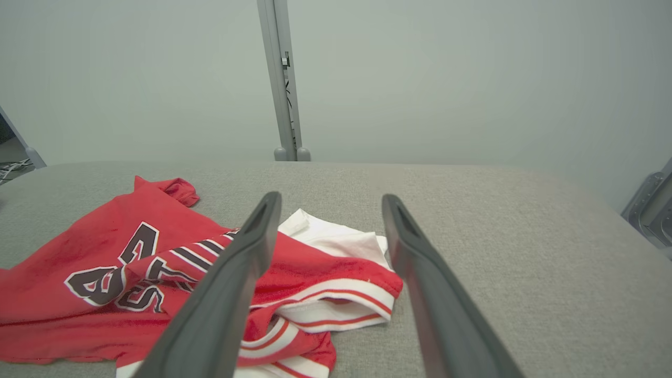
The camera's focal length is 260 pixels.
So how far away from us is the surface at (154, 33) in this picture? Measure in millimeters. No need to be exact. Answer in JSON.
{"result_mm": 620}
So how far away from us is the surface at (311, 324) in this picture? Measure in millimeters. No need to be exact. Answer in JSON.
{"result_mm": 194}
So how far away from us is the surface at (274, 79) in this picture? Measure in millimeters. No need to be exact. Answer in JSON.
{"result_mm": 655}
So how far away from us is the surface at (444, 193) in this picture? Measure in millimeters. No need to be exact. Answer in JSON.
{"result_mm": 354}
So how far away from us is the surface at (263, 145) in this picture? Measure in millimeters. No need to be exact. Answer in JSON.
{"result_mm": 769}
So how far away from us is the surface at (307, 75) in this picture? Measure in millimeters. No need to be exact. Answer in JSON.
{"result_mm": 639}
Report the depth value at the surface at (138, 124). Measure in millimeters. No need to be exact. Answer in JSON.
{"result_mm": 778}
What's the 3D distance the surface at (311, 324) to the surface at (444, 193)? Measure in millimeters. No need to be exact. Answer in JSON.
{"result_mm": 251}
